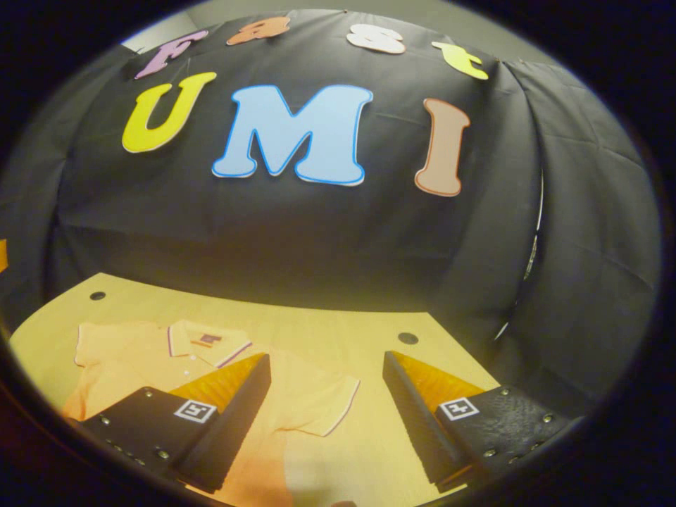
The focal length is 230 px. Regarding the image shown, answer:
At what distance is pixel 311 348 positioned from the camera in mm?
401

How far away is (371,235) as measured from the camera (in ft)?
1.762

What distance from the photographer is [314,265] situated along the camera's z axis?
54.4 centimetres

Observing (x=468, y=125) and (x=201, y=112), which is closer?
(x=201, y=112)

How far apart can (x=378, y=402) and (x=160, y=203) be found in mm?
676

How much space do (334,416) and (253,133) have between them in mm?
632

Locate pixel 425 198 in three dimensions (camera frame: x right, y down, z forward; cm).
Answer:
(22.1, -15.6, 52.2)

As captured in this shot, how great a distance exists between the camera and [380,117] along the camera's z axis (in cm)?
43.5

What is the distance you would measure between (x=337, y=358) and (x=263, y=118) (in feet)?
1.979

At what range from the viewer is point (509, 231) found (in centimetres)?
54.4

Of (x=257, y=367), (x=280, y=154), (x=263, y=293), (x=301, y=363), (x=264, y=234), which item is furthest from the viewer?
(x=263, y=293)

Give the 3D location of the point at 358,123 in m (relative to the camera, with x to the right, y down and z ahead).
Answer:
(0.050, -0.337, 0.435)

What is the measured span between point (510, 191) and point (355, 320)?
638 millimetres

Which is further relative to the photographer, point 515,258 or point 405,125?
point 515,258

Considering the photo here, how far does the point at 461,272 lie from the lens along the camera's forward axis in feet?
1.943

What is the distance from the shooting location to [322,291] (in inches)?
22.65

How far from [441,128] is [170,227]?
29.41 inches

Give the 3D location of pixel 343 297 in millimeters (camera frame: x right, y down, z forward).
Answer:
(17, 133, 592)

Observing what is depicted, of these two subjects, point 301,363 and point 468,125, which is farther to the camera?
point 468,125

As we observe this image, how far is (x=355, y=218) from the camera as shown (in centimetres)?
51.5

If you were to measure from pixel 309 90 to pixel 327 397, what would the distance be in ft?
2.305

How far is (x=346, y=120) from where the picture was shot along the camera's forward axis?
42.9cm

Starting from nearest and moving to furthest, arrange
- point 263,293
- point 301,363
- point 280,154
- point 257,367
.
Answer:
point 257,367 < point 301,363 < point 280,154 < point 263,293
